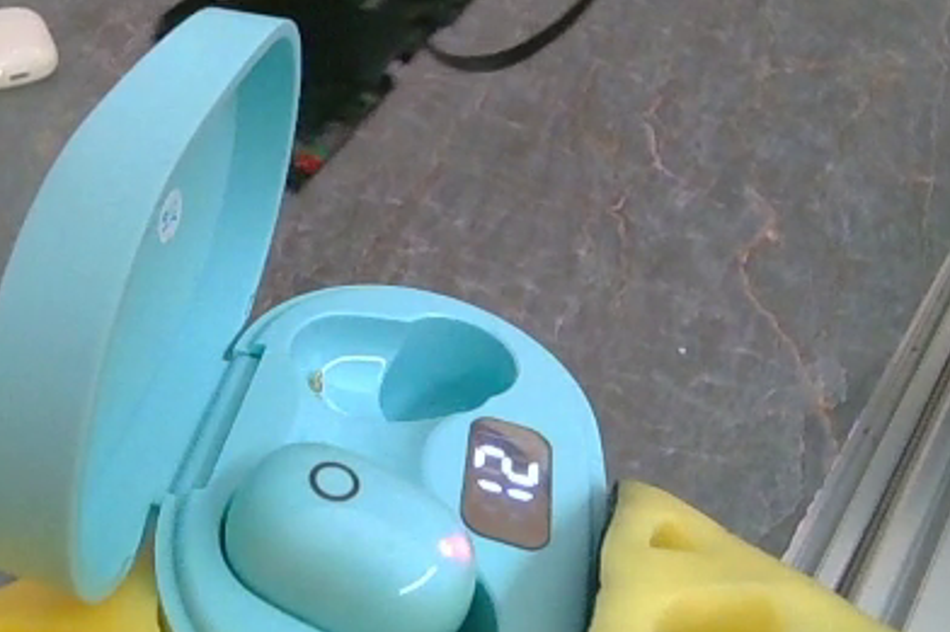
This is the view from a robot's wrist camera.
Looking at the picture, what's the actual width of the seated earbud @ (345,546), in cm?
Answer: 1.3 cm
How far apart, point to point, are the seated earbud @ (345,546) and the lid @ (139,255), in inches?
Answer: 1.1 in
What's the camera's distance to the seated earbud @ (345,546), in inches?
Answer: 2.8 in
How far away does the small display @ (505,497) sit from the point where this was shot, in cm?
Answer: 8.7 cm
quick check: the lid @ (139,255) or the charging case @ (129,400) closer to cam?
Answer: The lid
